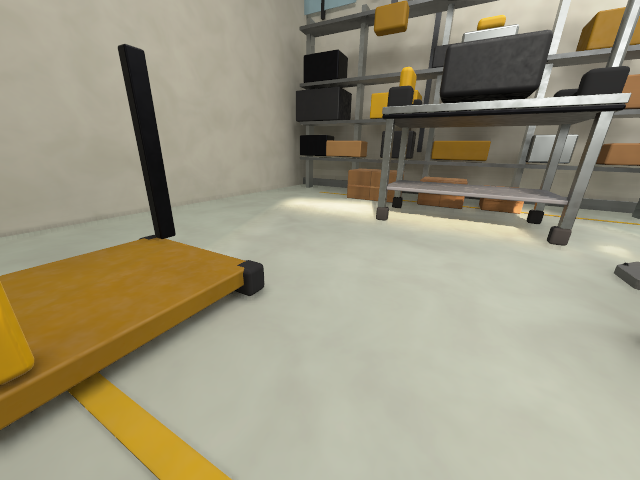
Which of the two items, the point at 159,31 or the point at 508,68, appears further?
the point at 159,31

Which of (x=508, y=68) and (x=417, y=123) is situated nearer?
(x=508, y=68)

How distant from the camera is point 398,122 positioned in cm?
213.8

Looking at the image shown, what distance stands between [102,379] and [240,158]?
2.989 meters

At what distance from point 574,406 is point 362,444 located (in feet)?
1.727

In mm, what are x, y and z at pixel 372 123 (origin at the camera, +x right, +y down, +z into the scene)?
(714, -1585, 3419)

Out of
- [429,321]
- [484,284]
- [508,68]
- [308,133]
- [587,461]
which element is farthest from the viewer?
[308,133]

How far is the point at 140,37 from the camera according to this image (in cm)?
206.3

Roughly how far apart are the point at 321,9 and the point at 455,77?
3.054 meters

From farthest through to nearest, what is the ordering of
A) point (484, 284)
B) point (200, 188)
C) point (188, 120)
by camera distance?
point (200, 188)
point (188, 120)
point (484, 284)

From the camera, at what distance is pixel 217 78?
9.004ft

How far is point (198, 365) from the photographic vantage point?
68.4cm

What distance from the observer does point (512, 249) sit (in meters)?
1.608

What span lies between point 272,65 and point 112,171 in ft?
8.297

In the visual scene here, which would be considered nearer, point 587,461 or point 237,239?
point 587,461

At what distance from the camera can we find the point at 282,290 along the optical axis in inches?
41.93

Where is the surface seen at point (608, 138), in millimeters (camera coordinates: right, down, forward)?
(3204, -1127, 2792)

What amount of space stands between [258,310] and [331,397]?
0.428 metres

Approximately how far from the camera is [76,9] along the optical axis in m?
1.715

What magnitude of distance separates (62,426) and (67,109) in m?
2.176

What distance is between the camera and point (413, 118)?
1.884 metres

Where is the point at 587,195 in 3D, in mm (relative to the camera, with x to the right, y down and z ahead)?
(3190, -531, 2998)

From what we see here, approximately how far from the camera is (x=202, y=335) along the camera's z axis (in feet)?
2.608
